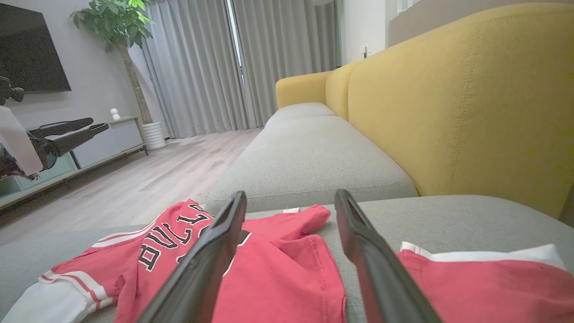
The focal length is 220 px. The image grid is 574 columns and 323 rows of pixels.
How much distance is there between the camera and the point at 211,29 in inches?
123.42

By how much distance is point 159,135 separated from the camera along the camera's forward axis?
3049 millimetres

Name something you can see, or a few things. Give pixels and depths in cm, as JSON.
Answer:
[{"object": "yellow backrest", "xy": [448, 112], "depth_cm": 45.3}]

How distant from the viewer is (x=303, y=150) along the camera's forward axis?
75.3cm

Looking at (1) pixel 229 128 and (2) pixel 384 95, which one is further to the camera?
(1) pixel 229 128

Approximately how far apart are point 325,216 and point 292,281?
12.4 cm

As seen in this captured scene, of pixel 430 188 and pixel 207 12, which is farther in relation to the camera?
pixel 207 12

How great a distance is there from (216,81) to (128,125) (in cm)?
147.0

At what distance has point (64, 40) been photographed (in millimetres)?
2145

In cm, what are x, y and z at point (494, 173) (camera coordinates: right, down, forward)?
(42.6, -1.3, 44.2)

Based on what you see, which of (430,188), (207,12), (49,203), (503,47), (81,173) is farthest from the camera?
(207,12)

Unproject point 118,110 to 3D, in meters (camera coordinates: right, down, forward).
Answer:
(-2.180, -0.893, 2.785)

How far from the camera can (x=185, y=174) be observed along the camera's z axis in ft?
6.15

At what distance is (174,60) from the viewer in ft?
10.87

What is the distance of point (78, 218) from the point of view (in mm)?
1364

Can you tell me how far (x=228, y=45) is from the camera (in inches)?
126.22

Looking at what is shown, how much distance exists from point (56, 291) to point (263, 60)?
356.1cm

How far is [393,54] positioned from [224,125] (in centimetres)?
326.2
